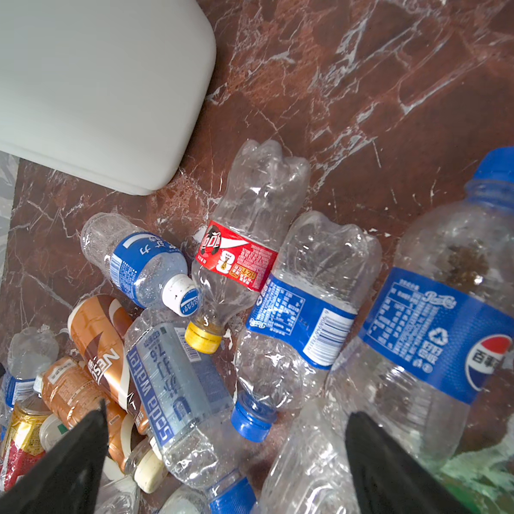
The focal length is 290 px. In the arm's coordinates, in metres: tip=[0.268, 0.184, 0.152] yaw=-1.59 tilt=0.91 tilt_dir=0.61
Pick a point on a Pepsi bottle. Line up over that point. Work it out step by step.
Pepsi bottle: pixel (446, 320)
Spot straight below the gripper: (330, 378)
Error right in the image ≈ 0.063 m
Error up in the image ≈ 0.031 m
Image right, in the arm's axes = (cos(yaw), sin(yaw)) = (cos(-1.59), sin(-1.59)) = (-0.019, -1.000)
Image up, in the arm's axes = (-sin(yaw), cos(yaw)) = (1.000, -0.019)
Move = error right × image right + error up × image up = 0.063 × (-0.019, -1.000) + 0.031 × (1.000, -0.019) = (0.030, -0.064) m
Target = tip + move = (0.268, 0.184) + (0.030, -0.064) = (0.298, 0.120) m
Length of the move = √(0.030² + (-0.064)²) = 0.071 m
Lined up to begin with (within 0.02 m)? 0.071 ≥ 0.02, so no
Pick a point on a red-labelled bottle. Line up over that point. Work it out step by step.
Red-labelled bottle: pixel (240, 254)
Spot straight below the gripper: (330, 378)
Error right in the image ≈ -0.047 m
Error up in the image ≈ 0.077 m
Image right, in the arm's axes = (cos(yaw), sin(yaw)) = (cos(-1.59), sin(-1.59)) = (-0.019, -1.000)
Image up, in the arm's axes = (-sin(yaw), cos(yaw)) = (1.000, -0.019)
Move = error right × image right + error up × image up = -0.047 × (-0.019, -1.000) + 0.077 × (1.000, -0.019) = (0.078, 0.046) m
Target = tip + move = (0.268, 0.184) + (0.078, 0.046) = (0.346, 0.230) m
Length of the move = √(0.078² + 0.046²) = 0.091 m
Lined up to begin with (within 0.02 m)? 0.091 ≥ 0.02, so no
